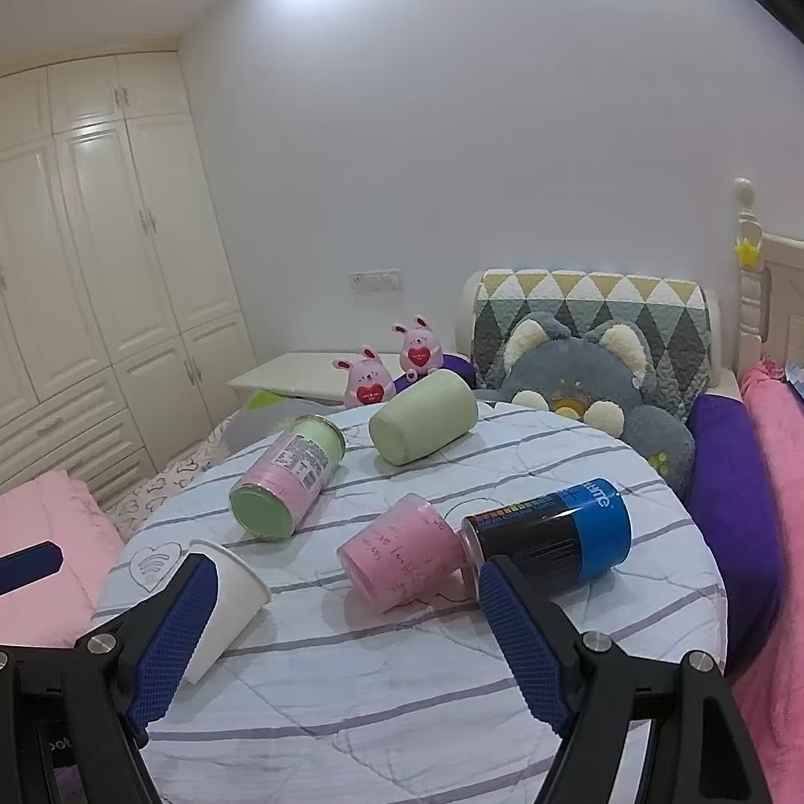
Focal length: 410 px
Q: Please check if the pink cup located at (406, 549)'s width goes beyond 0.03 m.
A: Yep
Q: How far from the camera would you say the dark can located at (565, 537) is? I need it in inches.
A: That's 8.7 in.
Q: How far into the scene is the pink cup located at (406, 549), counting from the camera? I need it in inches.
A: That's 10.0 in.
